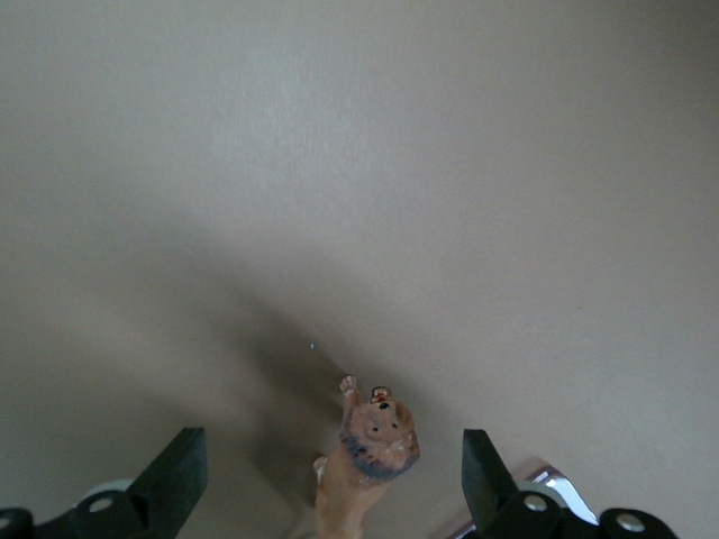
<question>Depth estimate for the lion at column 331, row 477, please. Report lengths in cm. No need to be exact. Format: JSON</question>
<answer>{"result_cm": 21}</answer>
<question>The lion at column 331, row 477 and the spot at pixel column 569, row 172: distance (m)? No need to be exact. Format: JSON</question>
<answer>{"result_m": 0.21}</answer>
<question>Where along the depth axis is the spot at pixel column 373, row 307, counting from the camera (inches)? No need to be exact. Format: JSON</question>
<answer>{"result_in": 9}</answer>
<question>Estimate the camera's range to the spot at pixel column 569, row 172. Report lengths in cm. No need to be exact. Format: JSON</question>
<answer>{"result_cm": 24}</answer>
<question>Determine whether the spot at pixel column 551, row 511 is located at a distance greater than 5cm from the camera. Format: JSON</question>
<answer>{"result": true}</answer>
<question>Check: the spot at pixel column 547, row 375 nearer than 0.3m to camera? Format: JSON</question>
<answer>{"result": true}</answer>
